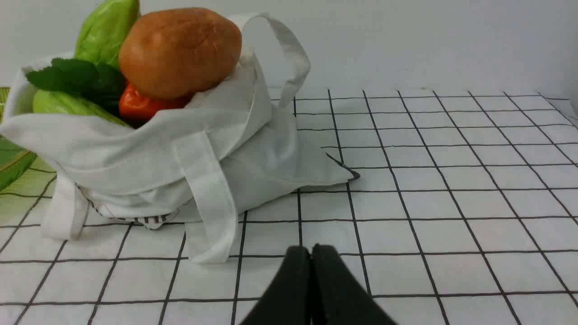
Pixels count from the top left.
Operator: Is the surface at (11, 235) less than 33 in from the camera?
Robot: yep
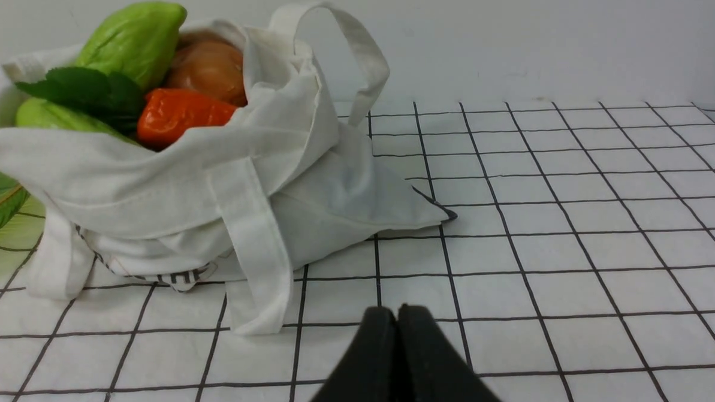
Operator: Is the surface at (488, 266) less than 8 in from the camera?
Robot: nope
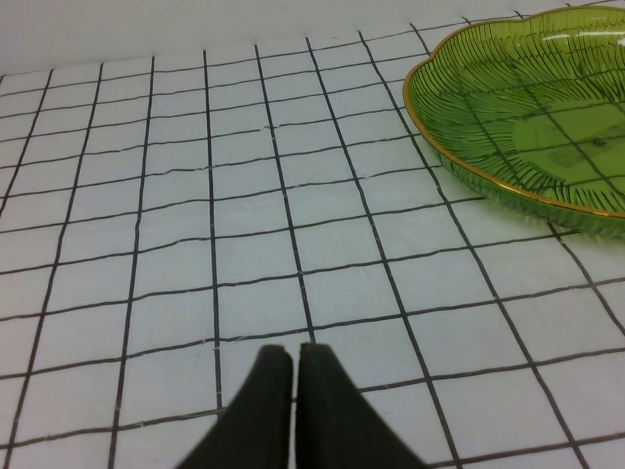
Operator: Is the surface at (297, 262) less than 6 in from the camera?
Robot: nope
